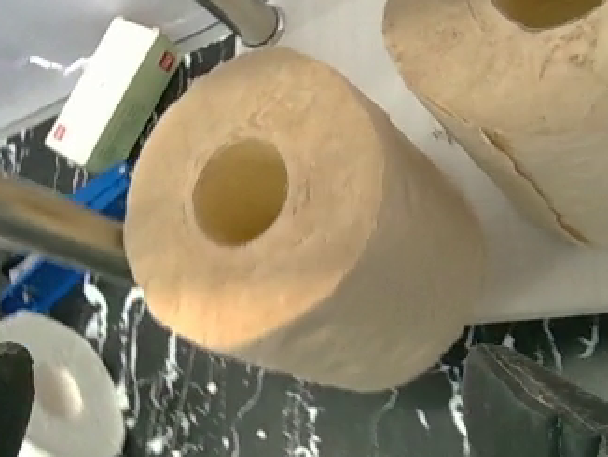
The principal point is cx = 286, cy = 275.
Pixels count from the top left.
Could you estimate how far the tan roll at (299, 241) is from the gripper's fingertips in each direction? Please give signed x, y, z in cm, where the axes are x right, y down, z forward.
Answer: (1.2, -2.8, 9.1)
